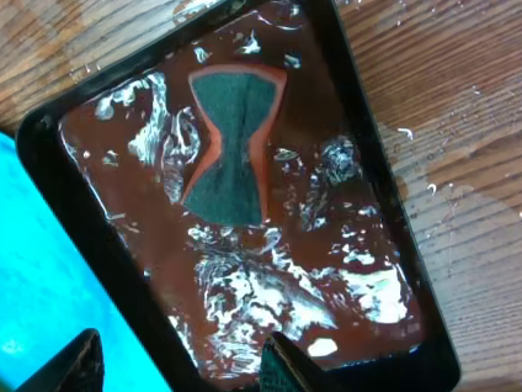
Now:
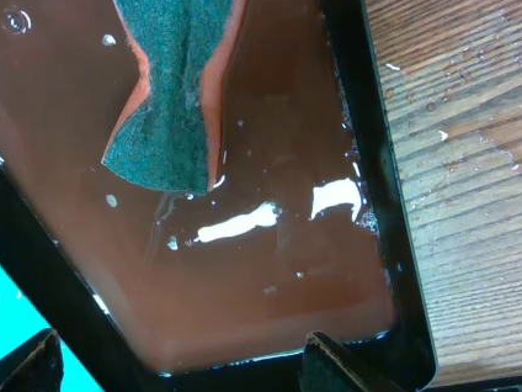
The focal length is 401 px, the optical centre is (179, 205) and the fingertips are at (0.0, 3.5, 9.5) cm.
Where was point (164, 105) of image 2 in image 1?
[230, 163]
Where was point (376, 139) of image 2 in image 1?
[389, 183]
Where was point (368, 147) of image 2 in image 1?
[381, 191]
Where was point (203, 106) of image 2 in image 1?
[253, 162]
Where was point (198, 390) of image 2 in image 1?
out of view
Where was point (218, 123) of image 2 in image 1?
[265, 174]
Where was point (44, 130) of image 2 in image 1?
[137, 185]
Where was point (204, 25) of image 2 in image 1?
[256, 110]
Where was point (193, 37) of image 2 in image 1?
[248, 118]
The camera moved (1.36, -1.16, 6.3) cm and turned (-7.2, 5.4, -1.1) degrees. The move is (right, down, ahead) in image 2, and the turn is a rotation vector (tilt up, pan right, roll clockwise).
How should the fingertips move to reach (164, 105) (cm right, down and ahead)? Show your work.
In image 1: (230, 163)
Lens distortion: small
Without the rotation = (230, 163) rotated by (7.2, -5.4, 1.1) degrees = (194, 112)
Shift in x = 194 − 164 = 30 px
Pixels from centre = 194 − 179 = 15 px
Depth = (focal length × move right − pixels from centre × move ahead) ÷ shift = (401 × 1.36 − 15 × 6.3) ÷ 30 = (545.36 − 94.5) ÷ 30 = 450.86 ÷ 30 = 15.0 cm
Right of the camera = (x − centre x) × depth ÷ focal length = (164 − 179) × 15.0 ÷ 401 = -0.6 cm
Down from the camera = (y − centre y) × depth ÷ focal length = (105 − 205) × 15.0 ÷ 401 = -3.7 cm
Offset = (right, down, depth) − fingertips = (-0.6, -3.7, 15.0) − (0.0, 3.5, 9.5) = (-0.6, -7.2, 5.5) cm
Between the fingers? no
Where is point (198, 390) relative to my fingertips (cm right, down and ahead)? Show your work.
In image 1: out of view, so can't triangulate
Estimated depth ≈ 28.6 cm
Right of the camera = (x − centre x) × depth ÷ focal length = (198 − 179) × 28.6 ÷ 401 = 1.4 cm
Down from the camera = (y − centre y) × depth ÷ focal length = (390 − 205) × 28.6 ÷ 401 = 13.2 cm
Offset = (right, down, depth) − fingertips = (1.4, 13.2, 28.6) − (0.0, 3.5, 9.5) = (1.4, 9.7, 19.1) cm
Between the fingers? no
